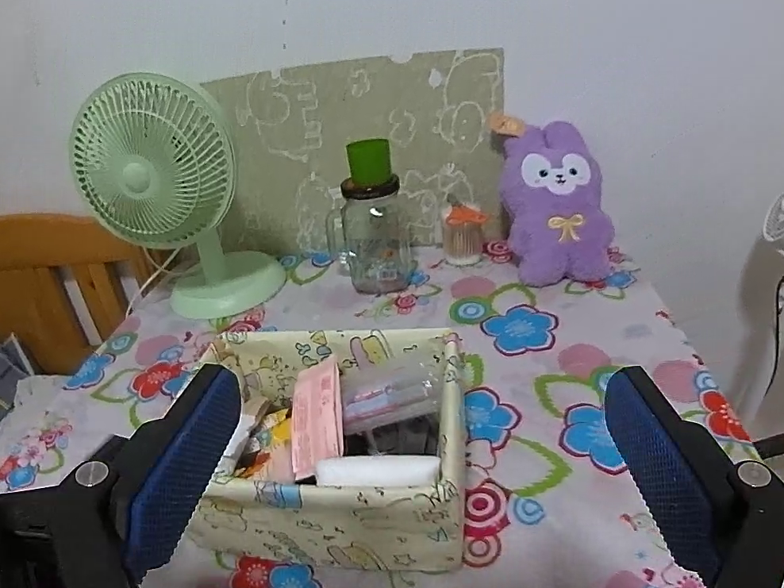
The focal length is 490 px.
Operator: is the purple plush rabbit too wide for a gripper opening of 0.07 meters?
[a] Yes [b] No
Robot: a
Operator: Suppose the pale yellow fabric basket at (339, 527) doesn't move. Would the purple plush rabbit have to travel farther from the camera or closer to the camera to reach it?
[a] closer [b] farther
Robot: a
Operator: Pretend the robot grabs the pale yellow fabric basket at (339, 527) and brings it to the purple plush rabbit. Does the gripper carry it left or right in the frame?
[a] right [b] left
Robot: a
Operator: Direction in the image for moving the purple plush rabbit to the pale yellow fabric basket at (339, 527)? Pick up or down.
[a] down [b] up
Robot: a
